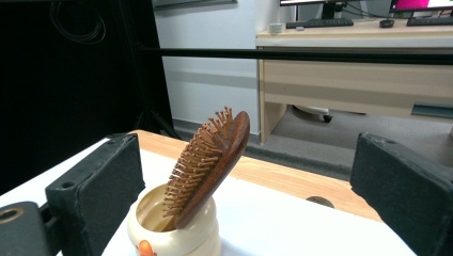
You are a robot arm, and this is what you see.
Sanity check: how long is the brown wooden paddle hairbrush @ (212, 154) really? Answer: 12.6 cm
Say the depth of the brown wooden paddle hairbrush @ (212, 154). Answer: 18.8 cm
